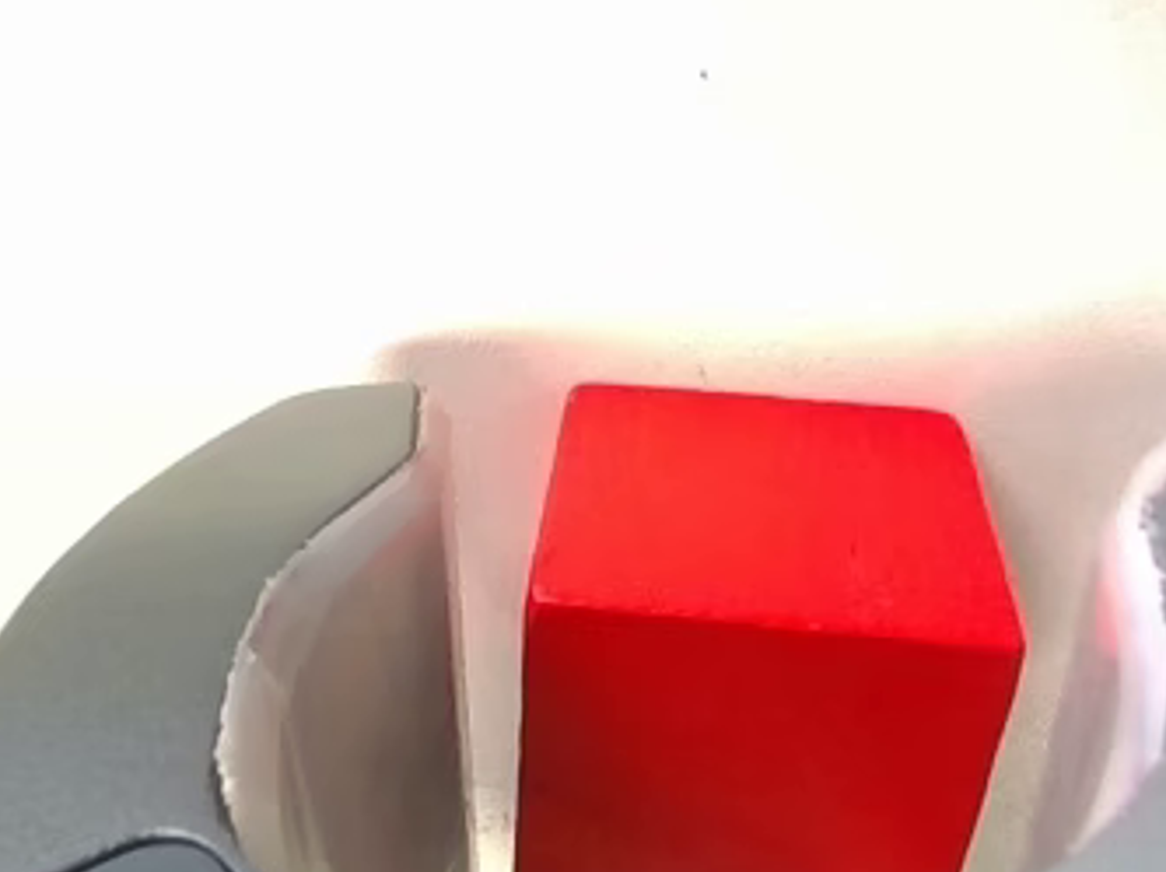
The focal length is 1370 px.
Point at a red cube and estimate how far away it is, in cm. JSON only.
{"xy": [768, 628], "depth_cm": 11.1}
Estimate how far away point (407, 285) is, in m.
0.14
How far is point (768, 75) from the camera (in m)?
0.13
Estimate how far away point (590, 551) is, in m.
0.12
